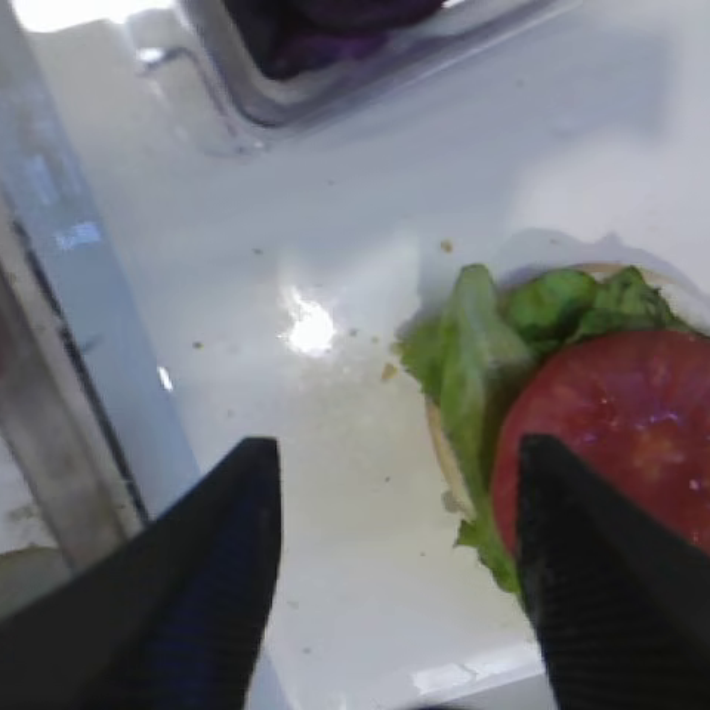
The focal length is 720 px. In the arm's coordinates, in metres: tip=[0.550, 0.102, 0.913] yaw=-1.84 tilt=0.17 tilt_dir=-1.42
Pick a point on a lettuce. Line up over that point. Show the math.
Lettuce: pixel (474, 363)
Spot straight below the gripper: (349, 338)
Error right in the image ≈ 0.026 m
Error up in the image ≈ 0.003 m
Image right, in the arm's axes = (cos(yaw), sin(yaw)) = (cos(-1.84), sin(-1.84)) = (-0.266, -0.964)
Image up, in the arm's axes = (-sin(yaw), cos(yaw)) = (0.964, -0.266)
Move = error right × image right + error up × image up = 0.026 × (-0.266, -0.964) + 0.003 × (0.964, -0.266) = (-0.004, -0.026) m
Goal = tip + move = (0.550, 0.102) + (-0.004, -0.026) = (0.546, 0.076) m
Length of the move = √((-0.004)² + (-0.026)²) = 0.026 m
Lined up before the move (within 0.02 m)? 0.026 ≥ 0.02, so no
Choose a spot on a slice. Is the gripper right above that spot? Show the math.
Slice: pixel (636, 438)
Spot straight below the gripper: (349, 338)
Error right in the image ≈ 0.063 m
Error up in the image ≈ -0.015 m
Image right, in the arm's axes = (cos(yaw), sin(yaw)) = (cos(-1.84), sin(-1.84)) = (-0.266, -0.964)
Image up, in the arm's axes = (-sin(yaw), cos(yaw)) = (0.964, -0.266)
Move = error right × image right + error up × image up = 0.063 × (-0.266, -0.964) + (-0.015) × (0.964, -0.266) = (-0.031, -0.057) m
Goal = tip + move = (0.550, 0.102) + (-0.031, -0.057) = (0.519, 0.045) m
Length of the move = √((-0.031)² + (-0.057)²) = 0.065 m
Lined up (within 0.02 m)? 0.065 ≥ 0.02, so no
